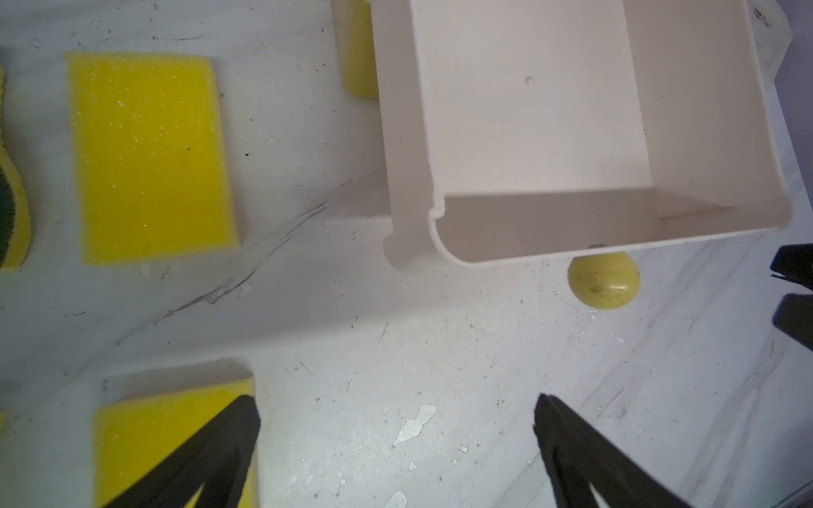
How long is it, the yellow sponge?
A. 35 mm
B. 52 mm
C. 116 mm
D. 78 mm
C
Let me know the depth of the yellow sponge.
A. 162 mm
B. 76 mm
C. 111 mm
A
